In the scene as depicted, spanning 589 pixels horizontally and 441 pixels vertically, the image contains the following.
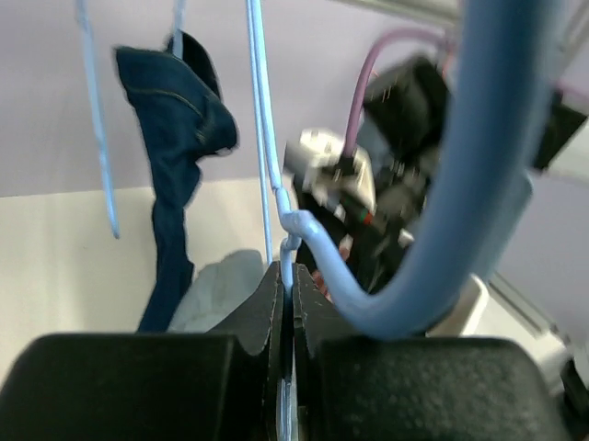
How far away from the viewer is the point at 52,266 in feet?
1.98

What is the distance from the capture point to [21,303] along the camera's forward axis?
1.771 feet

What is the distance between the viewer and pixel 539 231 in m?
0.84

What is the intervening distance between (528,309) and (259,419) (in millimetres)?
899

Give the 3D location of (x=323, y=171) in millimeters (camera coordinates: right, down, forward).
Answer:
(19, -37, 254)

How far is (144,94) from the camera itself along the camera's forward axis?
0.35m

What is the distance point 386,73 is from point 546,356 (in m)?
0.73

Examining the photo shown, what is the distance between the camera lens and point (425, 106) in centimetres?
29.3

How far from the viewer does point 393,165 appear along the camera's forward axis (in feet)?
1.04

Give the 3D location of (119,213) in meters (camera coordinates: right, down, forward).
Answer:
(-0.369, -0.021, 0.745)

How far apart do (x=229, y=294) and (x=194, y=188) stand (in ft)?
0.39

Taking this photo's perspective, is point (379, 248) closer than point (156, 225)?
Yes

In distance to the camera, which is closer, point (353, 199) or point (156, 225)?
point (353, 199)

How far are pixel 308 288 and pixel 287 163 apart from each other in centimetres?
17.6

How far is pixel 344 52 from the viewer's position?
861mm

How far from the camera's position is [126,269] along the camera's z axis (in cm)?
63.7

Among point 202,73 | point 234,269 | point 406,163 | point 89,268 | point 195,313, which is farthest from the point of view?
point 89,268
